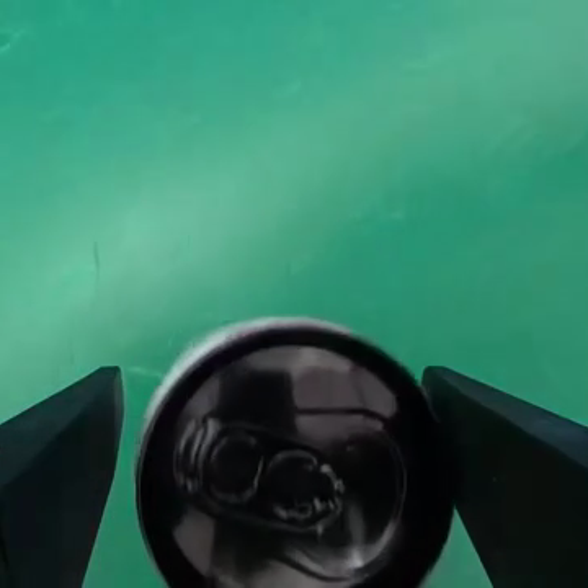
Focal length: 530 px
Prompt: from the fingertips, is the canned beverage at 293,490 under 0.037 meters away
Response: yes

